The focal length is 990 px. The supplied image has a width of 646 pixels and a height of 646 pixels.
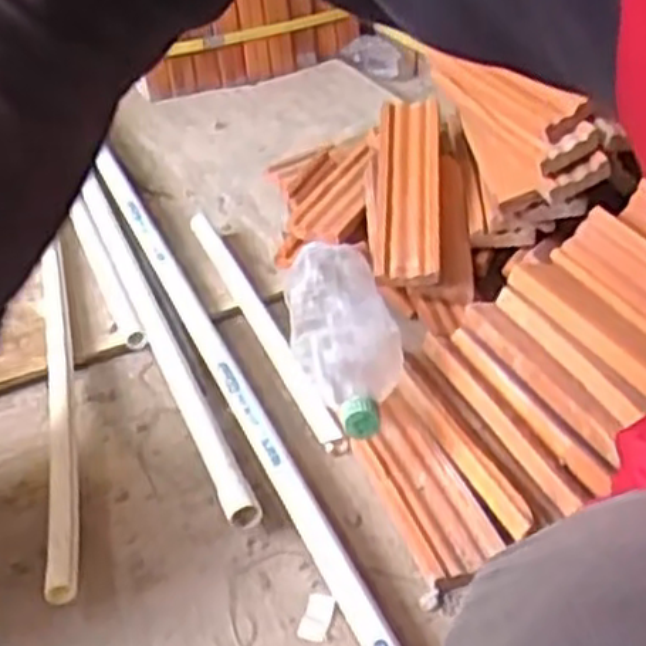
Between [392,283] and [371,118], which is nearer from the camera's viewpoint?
[392,283]

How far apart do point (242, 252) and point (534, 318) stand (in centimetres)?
36.5

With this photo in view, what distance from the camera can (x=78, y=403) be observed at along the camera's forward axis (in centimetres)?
88.7

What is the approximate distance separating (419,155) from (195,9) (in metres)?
0.618

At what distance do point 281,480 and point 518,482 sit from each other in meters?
0.183

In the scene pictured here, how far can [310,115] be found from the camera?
1.327m

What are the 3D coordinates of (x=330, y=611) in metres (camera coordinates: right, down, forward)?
(0.005, 0.204, 0.698)

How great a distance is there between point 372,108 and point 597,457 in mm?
702

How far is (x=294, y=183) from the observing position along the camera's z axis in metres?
1.107

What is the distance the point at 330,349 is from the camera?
2.662 ft

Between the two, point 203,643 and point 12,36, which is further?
point 203,643

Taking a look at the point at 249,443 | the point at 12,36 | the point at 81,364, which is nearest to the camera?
the point at 12,36

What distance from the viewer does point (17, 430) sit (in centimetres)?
85.6

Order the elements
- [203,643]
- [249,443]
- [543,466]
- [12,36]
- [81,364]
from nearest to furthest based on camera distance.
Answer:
[12,36], [203,643], [543,466], [249,443], [81,364]

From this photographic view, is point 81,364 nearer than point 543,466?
No

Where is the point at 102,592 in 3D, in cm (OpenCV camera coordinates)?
(-16.0, 19.6, 72.5)

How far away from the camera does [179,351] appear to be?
899 millimetres

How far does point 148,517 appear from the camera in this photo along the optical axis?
2.515ft

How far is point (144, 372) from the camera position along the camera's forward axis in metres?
0.916

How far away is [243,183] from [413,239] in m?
0.330

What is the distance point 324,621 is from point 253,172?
0.668 m

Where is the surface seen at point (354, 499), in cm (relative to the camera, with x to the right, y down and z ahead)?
(2.5, 13.8, 77.1)

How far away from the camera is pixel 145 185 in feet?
3.819
